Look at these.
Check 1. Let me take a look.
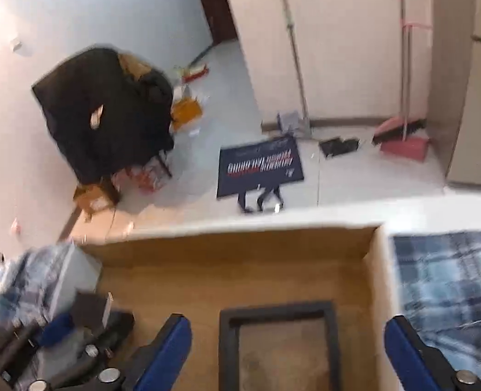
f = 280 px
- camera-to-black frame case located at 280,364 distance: 143 millimeters
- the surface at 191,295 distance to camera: 193 millimeters
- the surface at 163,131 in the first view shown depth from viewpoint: 1364 millimeters
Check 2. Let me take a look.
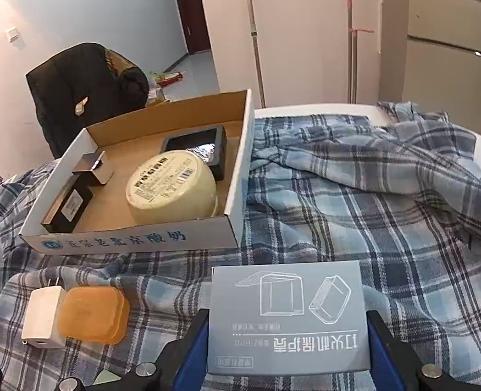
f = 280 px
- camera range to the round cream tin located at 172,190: 199 millimeters
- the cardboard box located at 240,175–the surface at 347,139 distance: 121 millimeters
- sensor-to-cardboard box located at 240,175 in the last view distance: 214 millimeters
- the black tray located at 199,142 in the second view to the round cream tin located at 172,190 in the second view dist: 105 millimeters
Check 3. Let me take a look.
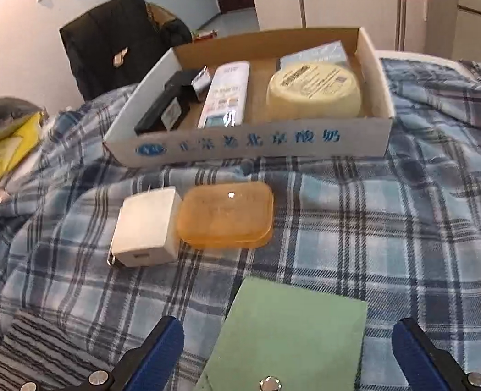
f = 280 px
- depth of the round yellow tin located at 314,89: 186 millimeters
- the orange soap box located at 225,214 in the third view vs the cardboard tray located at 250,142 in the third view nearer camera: the orange soap box
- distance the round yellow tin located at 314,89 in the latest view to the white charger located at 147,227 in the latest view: 146 millimeters
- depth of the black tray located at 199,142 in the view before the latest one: 290 millimeters
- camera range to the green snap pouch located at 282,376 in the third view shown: 106 millimeters
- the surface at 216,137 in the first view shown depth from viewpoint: 1798 millimeters
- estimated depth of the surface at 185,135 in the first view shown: 1960 millimeters
